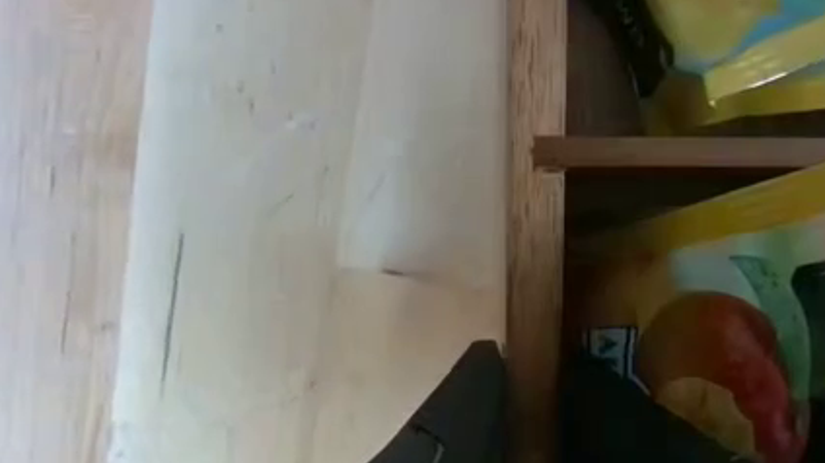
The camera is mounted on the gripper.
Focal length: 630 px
* **tool-frame planar fingertip move to the orange sachet at (771, 329):** 0.023 m to the right / 0.024 m up
